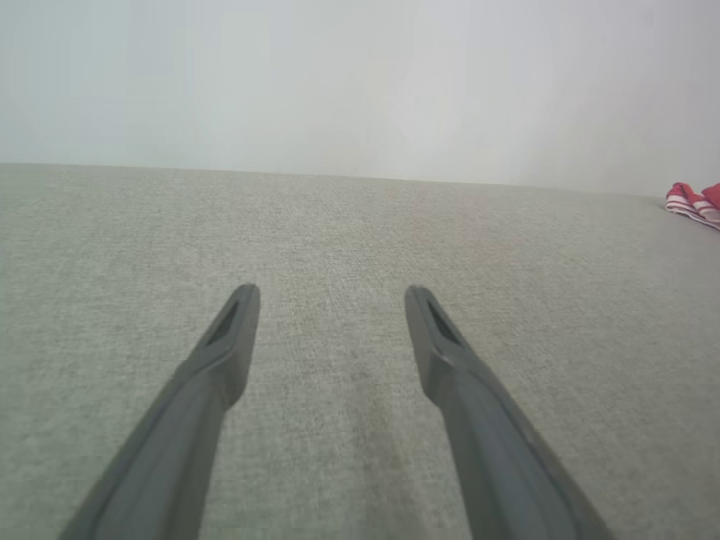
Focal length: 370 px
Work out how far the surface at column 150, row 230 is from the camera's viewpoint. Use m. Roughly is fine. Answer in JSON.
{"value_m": 0.18}

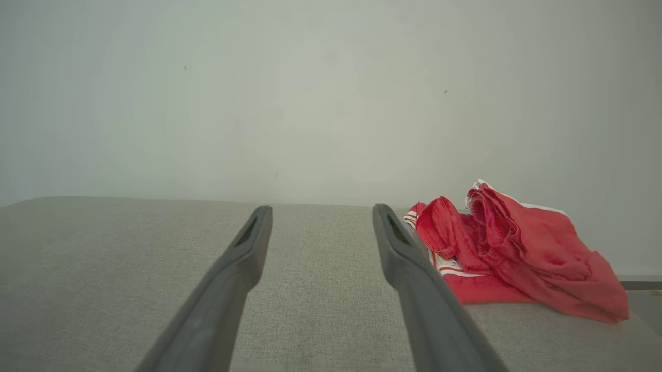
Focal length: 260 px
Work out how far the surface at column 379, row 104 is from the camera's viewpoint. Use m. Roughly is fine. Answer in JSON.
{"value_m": 0.56}

